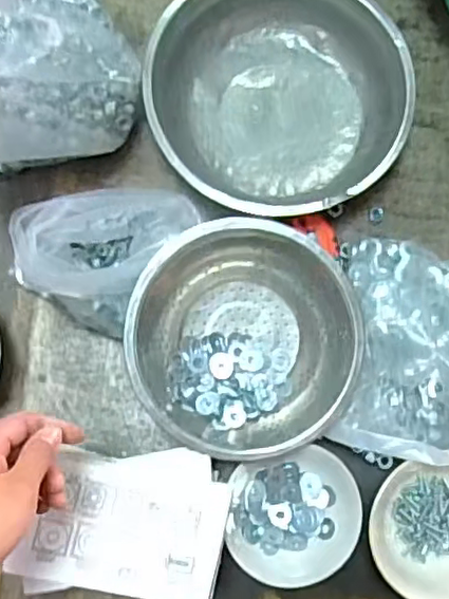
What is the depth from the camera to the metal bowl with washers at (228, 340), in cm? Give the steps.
Edges: (243, 216), (243, 463)
Real span across the view: about 22.7 cm
Span in the image = 463 - 216 = 247 px
Focal length: about 650 px
Distance from the camera = focal length * real span / span in the image = 650 * 22.7 / 247 = 59.7 cm
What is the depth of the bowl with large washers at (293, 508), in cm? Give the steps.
Edges: (303, 447), (303, 588)
Real span across the view: about 13.8 cm
Span in the image = 588 - 447 = 141 px
Distance from the camera = focal length * real span / span in the image = 650 * 13.8 / 141 = 63.6 cm
